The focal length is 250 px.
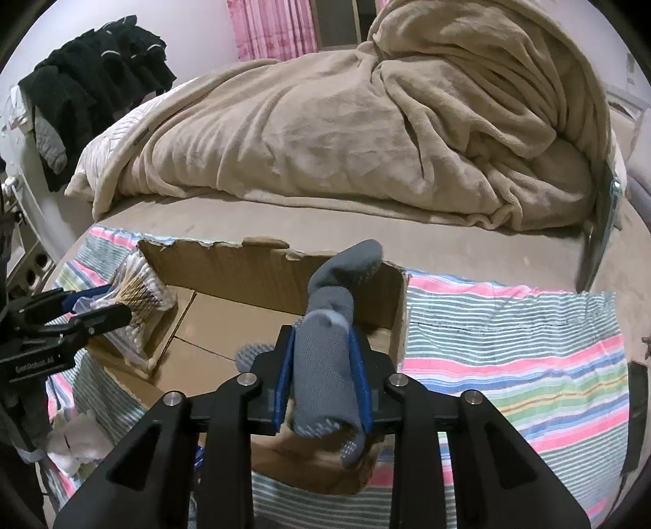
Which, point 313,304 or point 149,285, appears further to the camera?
point 149,285

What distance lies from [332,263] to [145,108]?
0.675 meters

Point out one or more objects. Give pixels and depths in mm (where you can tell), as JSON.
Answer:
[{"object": "metal bracket", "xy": [606, 228]}, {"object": "rolled grey sock", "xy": [326, 358], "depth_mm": 98}]

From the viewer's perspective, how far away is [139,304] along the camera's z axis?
0.180 metres

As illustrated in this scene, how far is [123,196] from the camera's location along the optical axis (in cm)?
50.7

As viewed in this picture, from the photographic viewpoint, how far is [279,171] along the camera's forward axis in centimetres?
35.4

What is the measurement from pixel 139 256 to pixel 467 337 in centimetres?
30.6

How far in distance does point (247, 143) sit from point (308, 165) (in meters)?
0.105

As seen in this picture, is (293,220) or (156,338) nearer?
(156,338)

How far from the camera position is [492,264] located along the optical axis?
260 millimetres

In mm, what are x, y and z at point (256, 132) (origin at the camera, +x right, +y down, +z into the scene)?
(-98, -203, 332)

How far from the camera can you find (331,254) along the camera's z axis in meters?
0.160

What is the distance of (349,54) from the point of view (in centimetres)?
42.3

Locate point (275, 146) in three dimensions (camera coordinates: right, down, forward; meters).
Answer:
(-0.067, -0.175, 0.332)

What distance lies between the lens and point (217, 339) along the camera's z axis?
0.659 ft

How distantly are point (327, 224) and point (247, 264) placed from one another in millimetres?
180

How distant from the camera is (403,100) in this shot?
0.273m

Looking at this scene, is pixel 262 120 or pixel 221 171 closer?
pixel 262 120
